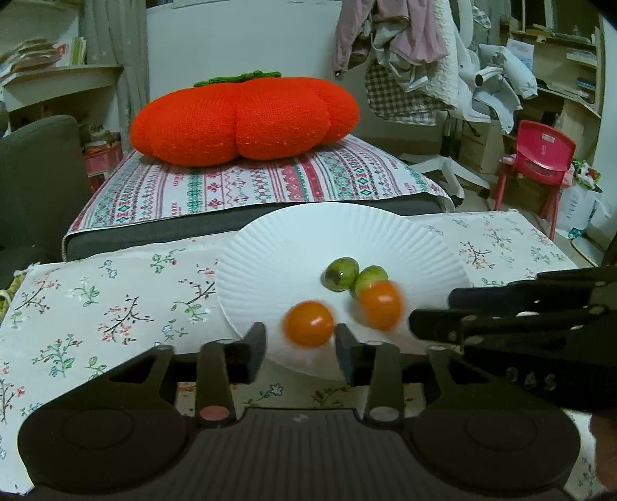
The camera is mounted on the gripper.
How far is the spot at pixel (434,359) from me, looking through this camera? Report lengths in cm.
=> 8.4
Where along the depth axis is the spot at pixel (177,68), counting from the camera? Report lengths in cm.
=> 132.0
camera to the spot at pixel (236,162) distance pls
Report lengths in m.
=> 0.378
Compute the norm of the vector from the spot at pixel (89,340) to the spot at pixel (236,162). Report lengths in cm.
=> 29.4
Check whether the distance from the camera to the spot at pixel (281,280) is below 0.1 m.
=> no
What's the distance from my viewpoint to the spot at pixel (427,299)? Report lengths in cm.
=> 22.9
